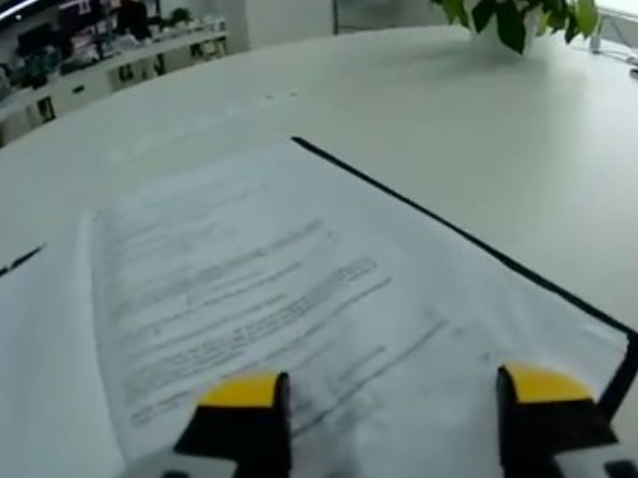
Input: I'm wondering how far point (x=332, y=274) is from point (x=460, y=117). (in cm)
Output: Approx. 25.4 centimeters
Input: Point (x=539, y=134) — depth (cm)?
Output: Approx. 28.6 centimeters
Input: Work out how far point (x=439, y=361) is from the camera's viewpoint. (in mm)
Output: Approx. 123 millimeters
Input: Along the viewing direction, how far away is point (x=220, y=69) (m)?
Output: Approx. 0.728 meters
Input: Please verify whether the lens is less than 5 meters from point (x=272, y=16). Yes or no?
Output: Yes
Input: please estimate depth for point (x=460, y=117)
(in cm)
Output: Approx. 33.5 centimeters
